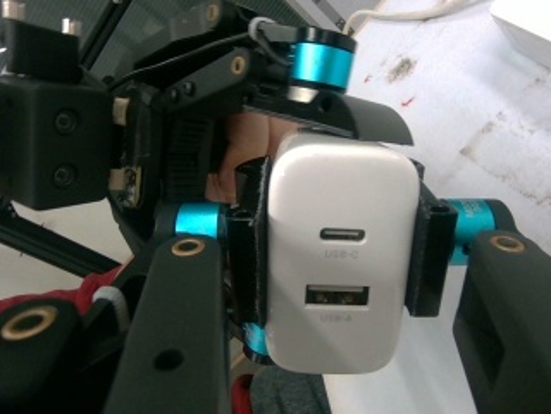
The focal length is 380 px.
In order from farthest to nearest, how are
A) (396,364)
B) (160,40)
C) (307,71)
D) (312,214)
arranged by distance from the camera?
(396,364) → (160,40) → (307,71) → (312,214)

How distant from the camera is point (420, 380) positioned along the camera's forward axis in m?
0.160

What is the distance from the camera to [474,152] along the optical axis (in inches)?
8.06

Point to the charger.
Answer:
(340, 250)

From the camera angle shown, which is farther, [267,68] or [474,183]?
[474,183]

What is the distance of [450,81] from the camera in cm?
25.8

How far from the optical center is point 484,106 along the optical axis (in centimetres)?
21.6

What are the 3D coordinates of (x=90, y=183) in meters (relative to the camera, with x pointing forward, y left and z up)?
(0.153, 0.073, 0.009)

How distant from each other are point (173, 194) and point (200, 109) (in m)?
0.037

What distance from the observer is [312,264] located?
0.082 meters

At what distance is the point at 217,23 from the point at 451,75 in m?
0.210

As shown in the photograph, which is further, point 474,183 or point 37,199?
point 474,183

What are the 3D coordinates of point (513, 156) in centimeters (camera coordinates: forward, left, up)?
(18.1, -12.0, 2.6)

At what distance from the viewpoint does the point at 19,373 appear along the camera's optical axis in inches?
1.84

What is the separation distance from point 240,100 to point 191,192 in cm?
5.0

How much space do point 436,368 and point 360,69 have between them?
33.2cm

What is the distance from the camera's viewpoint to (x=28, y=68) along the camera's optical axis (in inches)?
5.25

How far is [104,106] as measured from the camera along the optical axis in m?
0.149
